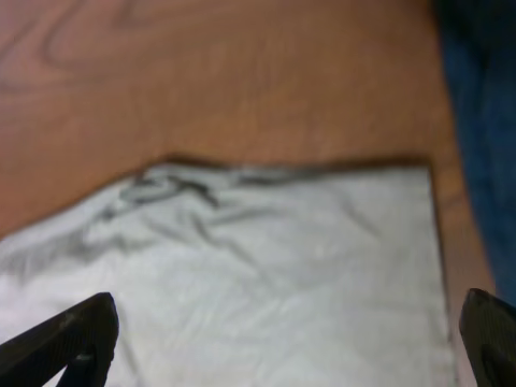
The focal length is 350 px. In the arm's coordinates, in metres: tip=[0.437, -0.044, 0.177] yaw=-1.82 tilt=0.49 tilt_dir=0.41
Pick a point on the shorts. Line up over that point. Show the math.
Shorts: at (268, 269)
Where the gripper would land: (361, 226)
Offset right in the picture: about -0.078 m
Offset up in the picture: about -0.041 m
Picture right, in the arm's axes = (cos(yaw), sin(yaw)) = (cos(-1.82), sin(-1.82)) = (-0.247, -0.969)
Picture up, in the arm's axes = (-sin(yaw), cos(yaw)) = (0.969, -0.247)
Move = offset right * picture right + offset up * picture up = -0.078 * (-0.247, -0.969) + (-0.041) * (0.969, -0.247) = (-0.020, 0.086) m
Target = tip + move = (0.437, -0.044) + (-0.020, 0.086) = (0.417, 0.042) m
Length of the move = sqrt((-0.020)^2 + 0.086^2) = 0.088 m
Lined up to begin with (within 0.02 m)? 0.088 >= 0.02, so no
